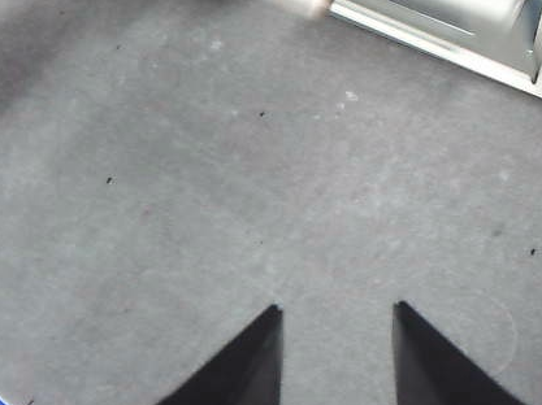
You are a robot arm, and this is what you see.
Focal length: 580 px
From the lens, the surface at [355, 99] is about 16.9 inches away.
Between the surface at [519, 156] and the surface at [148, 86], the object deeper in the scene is the surface at [148, 86].
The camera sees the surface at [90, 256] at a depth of 16.8 inches.
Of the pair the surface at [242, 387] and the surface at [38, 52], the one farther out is the surface at [38, 52].
